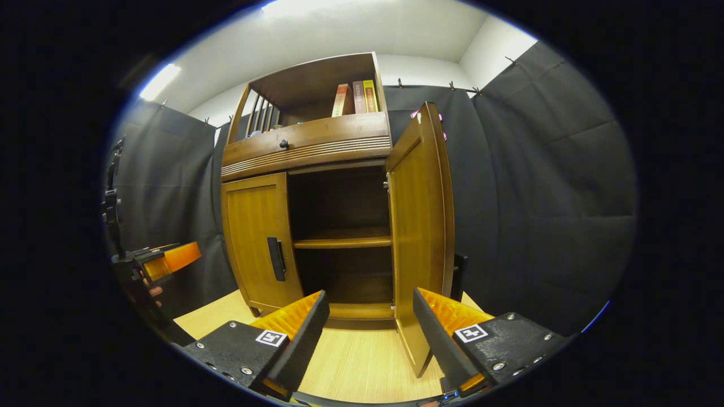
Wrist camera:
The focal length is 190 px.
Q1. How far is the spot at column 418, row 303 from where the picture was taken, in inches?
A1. 4.9 inches

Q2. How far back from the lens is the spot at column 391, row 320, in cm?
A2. 56.4 centimeters

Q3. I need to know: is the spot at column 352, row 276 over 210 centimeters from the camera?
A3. no

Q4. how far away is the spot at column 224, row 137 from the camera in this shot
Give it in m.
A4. 1.134 meters

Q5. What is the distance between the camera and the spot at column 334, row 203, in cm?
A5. 88.9 centimeters

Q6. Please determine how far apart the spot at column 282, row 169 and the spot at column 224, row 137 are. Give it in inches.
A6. 52.1 inches

